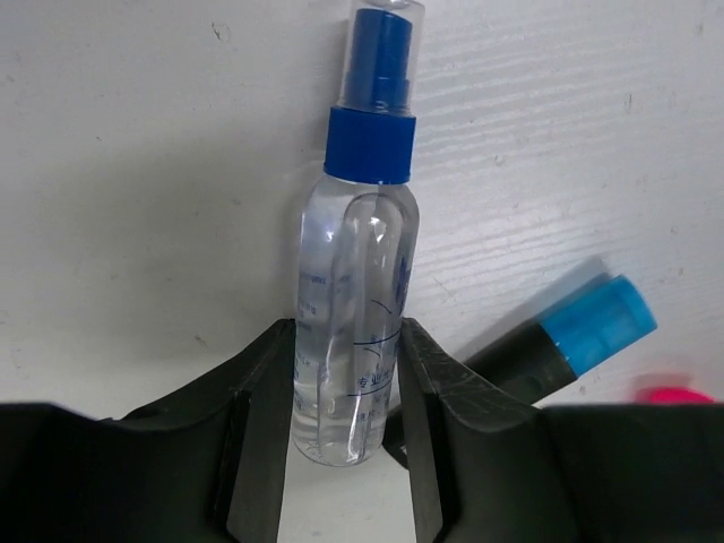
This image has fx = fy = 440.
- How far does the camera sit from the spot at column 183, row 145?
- approximately 12.3 centimetres
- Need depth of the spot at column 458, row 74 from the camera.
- approximately 12.3 centimetres
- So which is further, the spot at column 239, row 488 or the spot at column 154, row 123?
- the spot at column 154, row 123
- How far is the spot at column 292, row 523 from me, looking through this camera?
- approximately 19.2 centimetres
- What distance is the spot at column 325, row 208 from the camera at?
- approximately 11.6 centimetres
